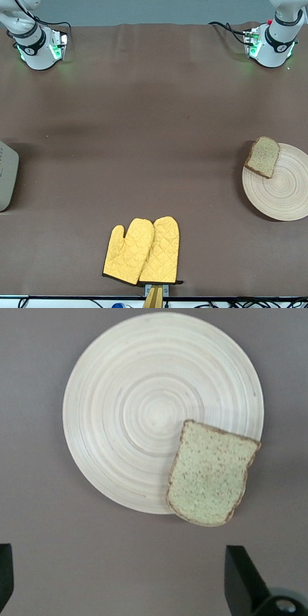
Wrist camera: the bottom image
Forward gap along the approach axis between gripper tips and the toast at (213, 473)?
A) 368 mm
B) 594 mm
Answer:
A
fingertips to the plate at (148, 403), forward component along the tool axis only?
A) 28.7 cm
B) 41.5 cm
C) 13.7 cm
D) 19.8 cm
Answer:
B
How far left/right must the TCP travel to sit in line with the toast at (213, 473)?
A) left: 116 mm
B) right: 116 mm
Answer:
B
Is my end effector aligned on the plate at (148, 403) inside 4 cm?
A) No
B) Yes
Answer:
A
